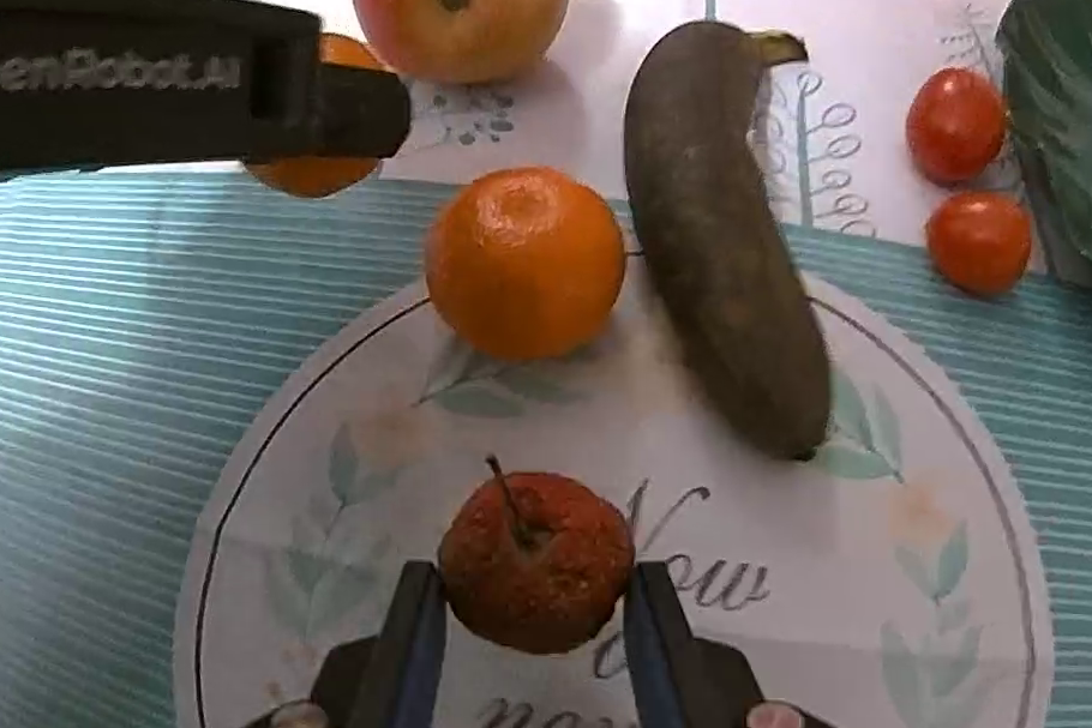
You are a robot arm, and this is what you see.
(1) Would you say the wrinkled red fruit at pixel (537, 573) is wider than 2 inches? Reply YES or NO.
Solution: NO.
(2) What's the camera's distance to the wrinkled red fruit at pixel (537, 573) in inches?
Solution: 4.2
